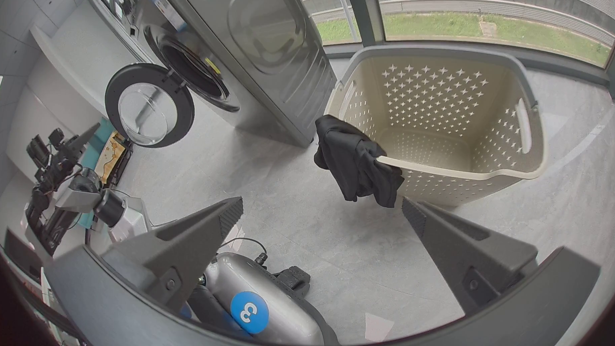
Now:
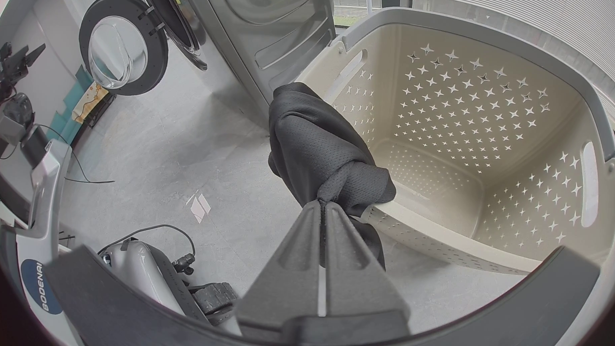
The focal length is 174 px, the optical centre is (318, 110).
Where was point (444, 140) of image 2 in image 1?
[426, 119]
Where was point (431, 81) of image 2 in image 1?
[402, 85]
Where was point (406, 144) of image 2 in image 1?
[401, 129]
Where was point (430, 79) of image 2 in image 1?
[400, 84]
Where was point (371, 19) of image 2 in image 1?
[353, 61]
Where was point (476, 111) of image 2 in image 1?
[438, 95]
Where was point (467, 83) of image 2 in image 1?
[425, 81]
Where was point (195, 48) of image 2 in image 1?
[226, 97]
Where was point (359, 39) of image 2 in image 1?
[349, 76]
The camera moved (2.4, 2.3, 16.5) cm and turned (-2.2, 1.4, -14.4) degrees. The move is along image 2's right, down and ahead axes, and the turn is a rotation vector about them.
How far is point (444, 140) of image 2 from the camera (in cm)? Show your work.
Match in image 1: (426, 119)
Lens distortion: too large to triangulate
Estimated depth: about 34.7 cm
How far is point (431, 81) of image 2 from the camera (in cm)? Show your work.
Match in image 1: (402, 85)
Lens distortion: too large to triangulate
Estimated depth: about 27.7 cm
